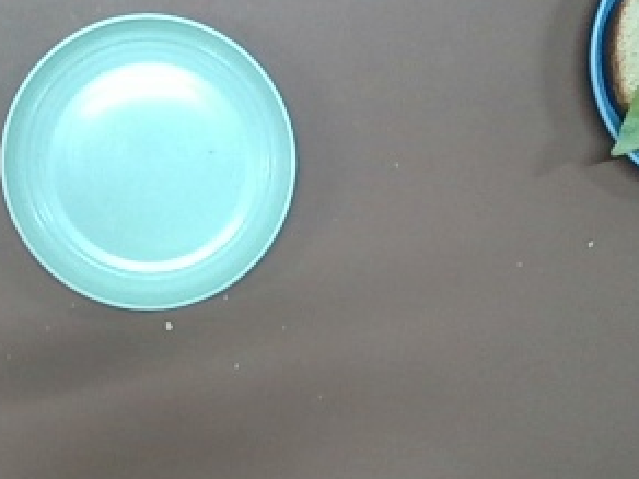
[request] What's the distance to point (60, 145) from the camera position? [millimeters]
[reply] 562 mm
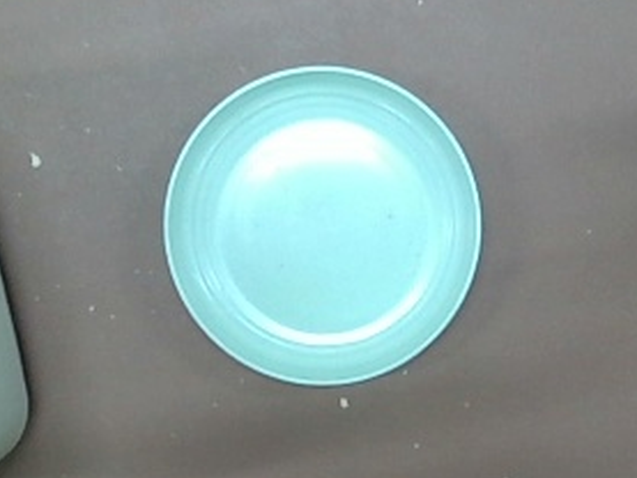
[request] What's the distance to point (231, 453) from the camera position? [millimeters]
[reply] 596 mm
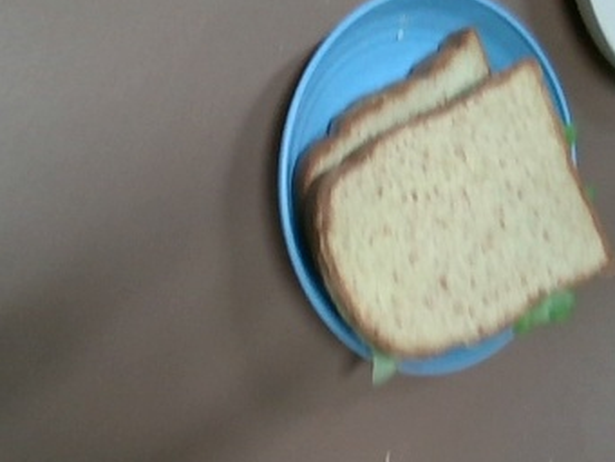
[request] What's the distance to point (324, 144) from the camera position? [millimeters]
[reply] 354 mm
